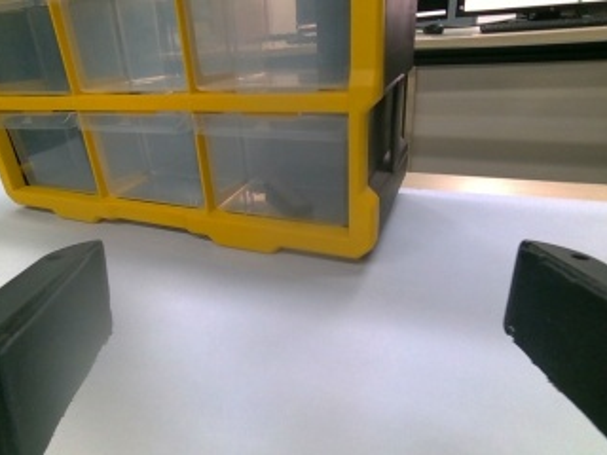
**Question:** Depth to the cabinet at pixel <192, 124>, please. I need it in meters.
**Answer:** 0.296m.

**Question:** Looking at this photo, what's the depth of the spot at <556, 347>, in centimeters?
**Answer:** It's about 8.4cm away.

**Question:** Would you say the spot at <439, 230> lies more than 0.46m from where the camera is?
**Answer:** No.

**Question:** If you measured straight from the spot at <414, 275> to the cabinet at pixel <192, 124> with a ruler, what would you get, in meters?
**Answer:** It comes to 0.189m.

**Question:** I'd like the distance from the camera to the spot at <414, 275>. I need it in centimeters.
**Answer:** Around 28.1cm.

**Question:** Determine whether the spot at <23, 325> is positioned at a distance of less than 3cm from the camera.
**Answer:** No.

